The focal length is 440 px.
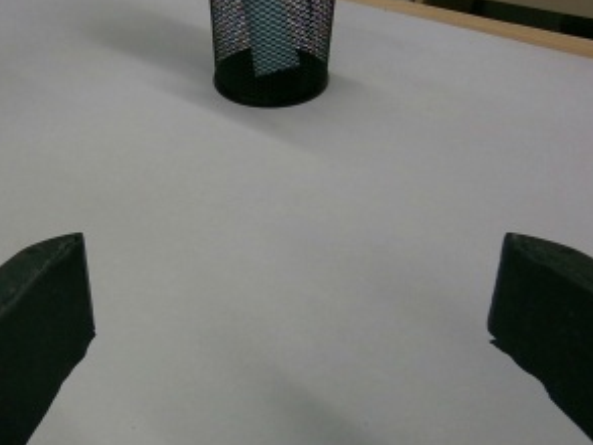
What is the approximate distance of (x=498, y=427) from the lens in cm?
15.2

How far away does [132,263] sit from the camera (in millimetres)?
193

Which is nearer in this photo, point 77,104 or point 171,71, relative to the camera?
point 77,104

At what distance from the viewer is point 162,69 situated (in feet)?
1.077

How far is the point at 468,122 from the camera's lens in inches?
11.28

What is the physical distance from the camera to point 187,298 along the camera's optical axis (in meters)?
0.181

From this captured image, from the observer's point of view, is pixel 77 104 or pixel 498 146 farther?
pixel 77 104

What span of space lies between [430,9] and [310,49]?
0.887 ft

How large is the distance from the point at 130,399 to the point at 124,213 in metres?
0.099

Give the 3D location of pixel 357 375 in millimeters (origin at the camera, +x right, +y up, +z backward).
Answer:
(21, -55, -162)

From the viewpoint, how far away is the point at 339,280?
193 mm

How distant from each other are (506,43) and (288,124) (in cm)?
21.5

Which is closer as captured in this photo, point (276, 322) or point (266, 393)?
point (266, 393)

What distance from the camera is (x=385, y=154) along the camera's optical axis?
259 mm

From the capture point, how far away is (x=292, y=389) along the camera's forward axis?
0.513ft

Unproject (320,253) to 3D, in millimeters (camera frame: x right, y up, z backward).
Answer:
(10, -14, -203)

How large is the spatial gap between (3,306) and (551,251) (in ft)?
0.307
